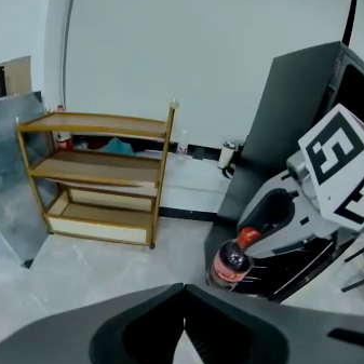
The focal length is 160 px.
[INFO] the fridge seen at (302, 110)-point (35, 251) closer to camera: the fridge seen at (302, 110)
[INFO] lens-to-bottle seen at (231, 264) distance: 9 inches
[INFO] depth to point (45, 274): 25 inches
